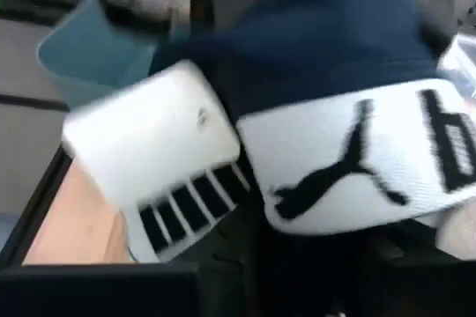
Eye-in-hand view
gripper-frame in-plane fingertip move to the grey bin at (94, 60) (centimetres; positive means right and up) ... -21.4, 4.6
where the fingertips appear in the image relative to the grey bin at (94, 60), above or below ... below
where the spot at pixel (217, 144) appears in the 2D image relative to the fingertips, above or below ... above
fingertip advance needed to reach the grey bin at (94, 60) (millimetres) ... 246
